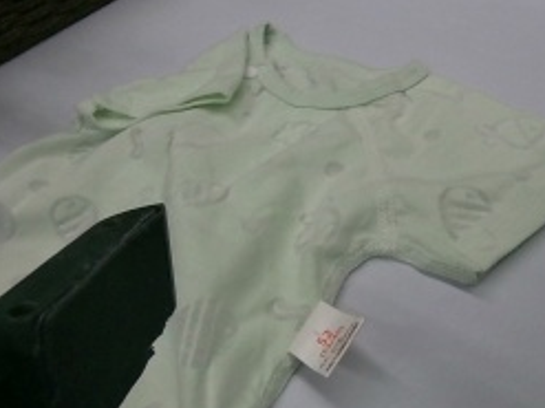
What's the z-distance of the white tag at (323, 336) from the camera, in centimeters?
Maybe 15.9 cm.
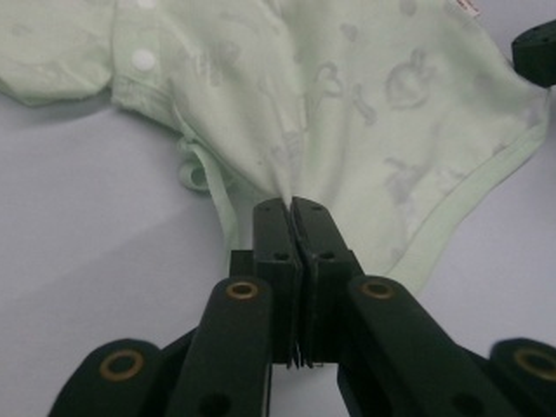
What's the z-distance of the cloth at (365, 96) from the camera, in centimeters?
Maybe 17.5 cm.
